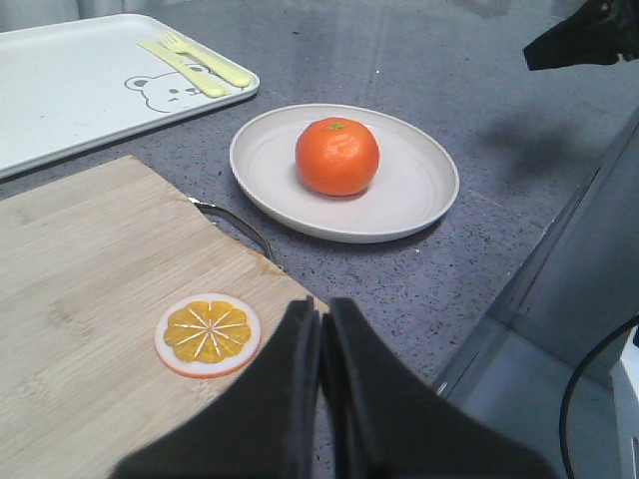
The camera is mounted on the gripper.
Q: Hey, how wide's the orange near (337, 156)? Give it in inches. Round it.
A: 3 in
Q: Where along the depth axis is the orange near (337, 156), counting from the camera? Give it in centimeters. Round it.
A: 39 cm
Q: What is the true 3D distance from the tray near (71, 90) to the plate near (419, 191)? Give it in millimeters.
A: 367 mm
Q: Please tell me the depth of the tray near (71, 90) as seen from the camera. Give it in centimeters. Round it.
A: 51 cm
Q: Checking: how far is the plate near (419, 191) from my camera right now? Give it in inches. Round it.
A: 17 in
